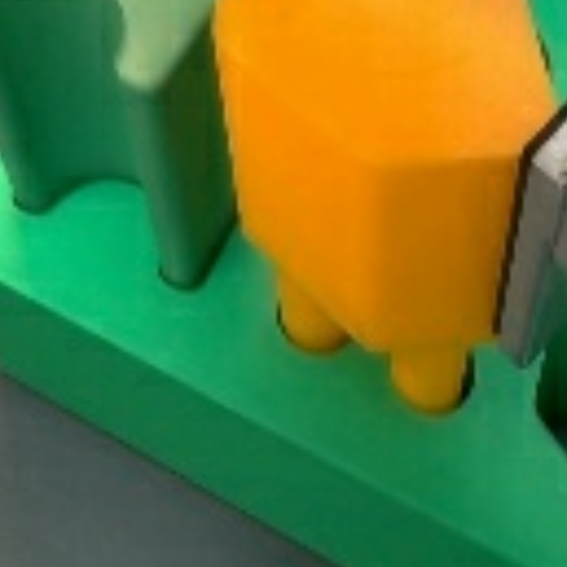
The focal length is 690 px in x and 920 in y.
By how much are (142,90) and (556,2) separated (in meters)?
0.16

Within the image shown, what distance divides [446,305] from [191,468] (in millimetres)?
102

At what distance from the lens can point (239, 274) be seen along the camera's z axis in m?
0.19

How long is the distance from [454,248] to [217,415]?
0.256ft

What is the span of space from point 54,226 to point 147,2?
0.06 metres

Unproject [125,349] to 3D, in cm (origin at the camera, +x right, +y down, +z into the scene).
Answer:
(-4.0, 1.3, 18.0)

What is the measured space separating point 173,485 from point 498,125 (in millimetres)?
140

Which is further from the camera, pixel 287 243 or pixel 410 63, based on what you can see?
pixel 287 243

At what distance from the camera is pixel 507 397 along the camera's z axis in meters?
0.17

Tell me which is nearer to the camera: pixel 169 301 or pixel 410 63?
pixel 410 63

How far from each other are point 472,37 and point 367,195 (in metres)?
0.03

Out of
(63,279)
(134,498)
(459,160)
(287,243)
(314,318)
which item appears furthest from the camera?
(134,498)

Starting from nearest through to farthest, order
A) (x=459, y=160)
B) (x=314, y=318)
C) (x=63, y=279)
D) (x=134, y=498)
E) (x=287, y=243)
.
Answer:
1. (x=459, y=160)
2. (x=287, y=243)
3. (x=314, y=318)
4. (x=63, y=279)
5. (x=134, y=498)

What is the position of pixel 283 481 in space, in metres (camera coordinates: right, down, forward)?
(0.000, 0.039, 0.180)

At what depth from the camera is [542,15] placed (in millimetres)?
238

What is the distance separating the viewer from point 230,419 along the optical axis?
6.84 inches

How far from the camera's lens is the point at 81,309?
18.6 centimetres

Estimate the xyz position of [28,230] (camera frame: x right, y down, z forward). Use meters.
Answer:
(-0.069, -0.011, 0.199)

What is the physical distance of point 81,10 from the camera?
174mm

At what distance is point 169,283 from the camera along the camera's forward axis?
7.39 inches

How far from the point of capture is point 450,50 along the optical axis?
0.407ft

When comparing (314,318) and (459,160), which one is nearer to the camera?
(459,160)

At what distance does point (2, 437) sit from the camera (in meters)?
0.23
